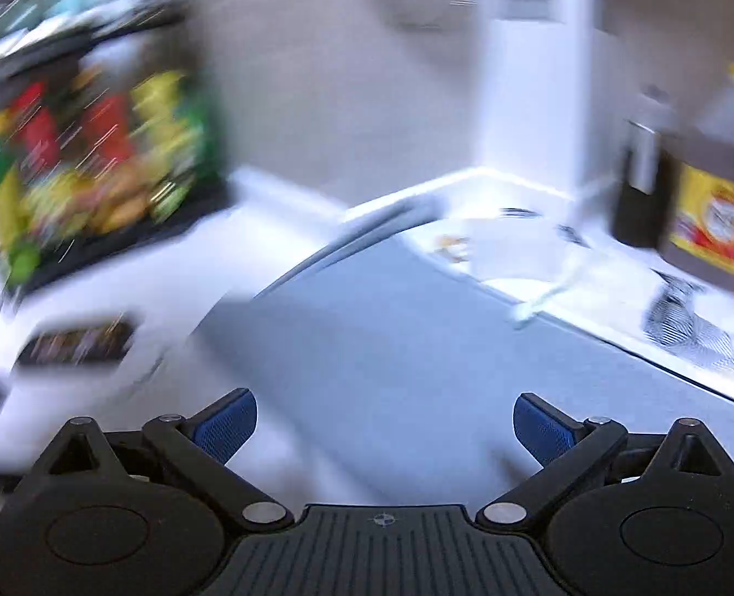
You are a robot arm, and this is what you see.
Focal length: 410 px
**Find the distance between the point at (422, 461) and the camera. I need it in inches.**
Approximately 9.1in

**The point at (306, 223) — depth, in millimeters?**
Approximately 499mm

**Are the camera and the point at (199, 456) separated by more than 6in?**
No

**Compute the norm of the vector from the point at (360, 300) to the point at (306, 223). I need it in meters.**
Approximately 0.169m

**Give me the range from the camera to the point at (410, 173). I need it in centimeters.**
Approximately 44.8cm

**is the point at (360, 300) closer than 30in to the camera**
Yes

